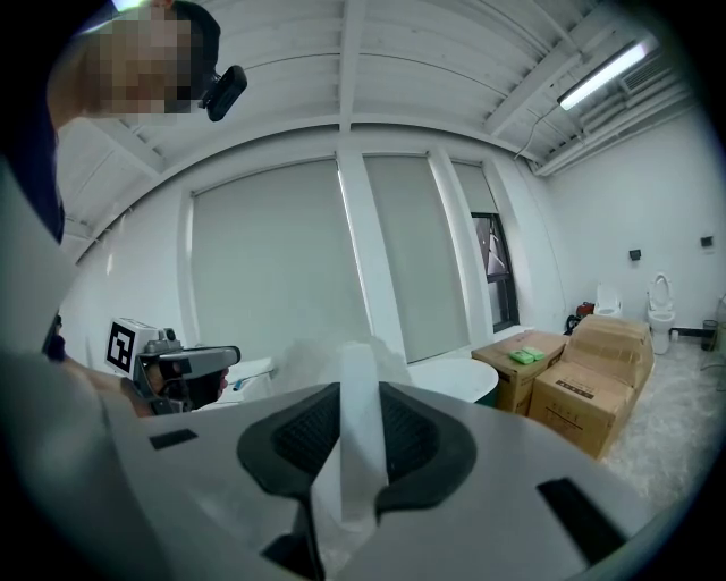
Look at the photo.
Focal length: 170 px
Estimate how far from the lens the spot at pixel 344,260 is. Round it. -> Its depth is about 53 in.
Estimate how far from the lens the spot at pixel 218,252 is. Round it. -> Its depth is about 47 in.
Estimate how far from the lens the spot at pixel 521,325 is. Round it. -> Its depth is about 65 in.
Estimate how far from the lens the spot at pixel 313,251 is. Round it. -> Its depth is about 52 in.
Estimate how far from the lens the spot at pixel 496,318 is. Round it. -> Its depth is about 72 in.
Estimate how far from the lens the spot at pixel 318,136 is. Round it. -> Its depth is about 47 in.
